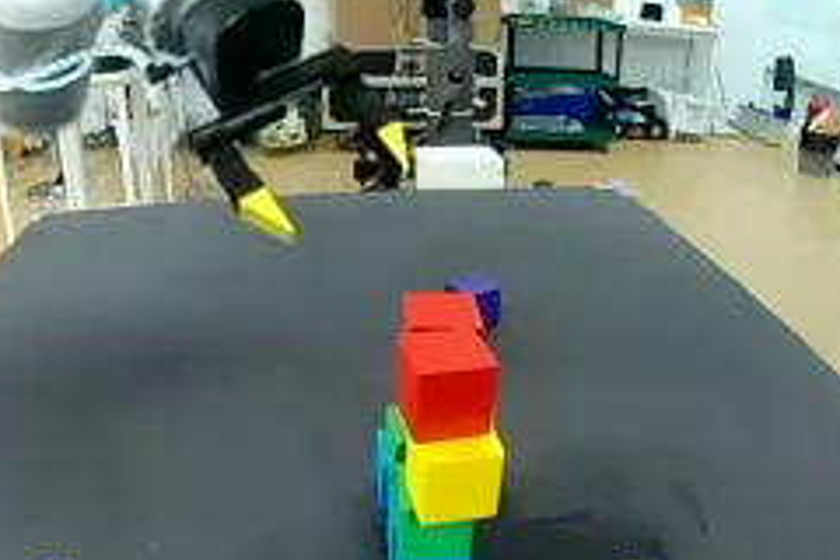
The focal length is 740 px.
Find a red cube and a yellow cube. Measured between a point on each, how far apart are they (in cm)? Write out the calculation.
Red cube: at (453, 379), depth ≈ 25.6 cm
Yellow cube: at (453, 477), depth ≈ 26.3 cm
Gap in the image plane ≈ 3.6 cm
Depth gap = 26.3 - 25.6 = 0.7 cm
Total distance = √(gap in the image plane² + depth gap²) = √(3.6² + 0.7²) = 3.7 cm
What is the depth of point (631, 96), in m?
4.24
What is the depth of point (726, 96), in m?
4.56
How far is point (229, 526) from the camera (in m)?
0.35
